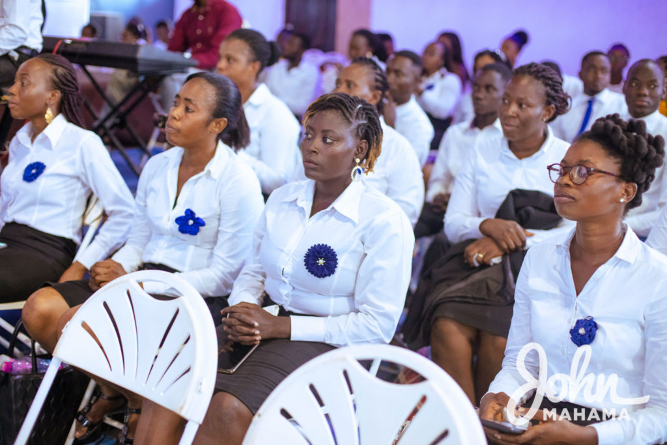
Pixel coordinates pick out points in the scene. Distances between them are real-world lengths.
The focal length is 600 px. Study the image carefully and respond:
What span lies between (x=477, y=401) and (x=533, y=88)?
1379mm

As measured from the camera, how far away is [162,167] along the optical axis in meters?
2.53

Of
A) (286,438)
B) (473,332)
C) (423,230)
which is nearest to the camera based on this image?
(286,438)

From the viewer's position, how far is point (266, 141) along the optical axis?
3402 millimetres

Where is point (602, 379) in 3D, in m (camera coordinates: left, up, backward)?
(-0.75, -0.43, -1.66)

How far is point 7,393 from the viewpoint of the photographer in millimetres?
1943

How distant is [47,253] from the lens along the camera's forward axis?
2.58 m

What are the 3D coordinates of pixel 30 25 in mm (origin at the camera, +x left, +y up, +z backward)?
(1717, 1114, -3393)

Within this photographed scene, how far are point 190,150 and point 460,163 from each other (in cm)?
179

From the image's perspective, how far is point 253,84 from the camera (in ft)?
12.0

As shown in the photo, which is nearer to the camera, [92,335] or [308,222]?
[92,335]

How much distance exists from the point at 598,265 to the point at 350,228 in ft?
2.44

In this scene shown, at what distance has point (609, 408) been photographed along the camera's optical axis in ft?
5.32

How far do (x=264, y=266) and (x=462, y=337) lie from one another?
2.81 ft

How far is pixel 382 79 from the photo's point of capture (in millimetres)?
3357

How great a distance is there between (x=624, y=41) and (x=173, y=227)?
6.44m

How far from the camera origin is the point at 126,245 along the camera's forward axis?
99.5 inches

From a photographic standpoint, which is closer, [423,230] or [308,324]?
[308,324]

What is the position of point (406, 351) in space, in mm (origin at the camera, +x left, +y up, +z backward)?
(-139, -246, -1144)

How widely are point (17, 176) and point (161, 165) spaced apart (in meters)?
0.67

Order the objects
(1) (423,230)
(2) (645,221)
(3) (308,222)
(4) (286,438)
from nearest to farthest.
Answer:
(4) (286,438) → (3) (308,222) → (2) (645,221) → (1) (423,230)

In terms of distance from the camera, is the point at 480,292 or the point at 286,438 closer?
the point at 286,438

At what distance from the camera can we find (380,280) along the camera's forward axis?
5.93 ft
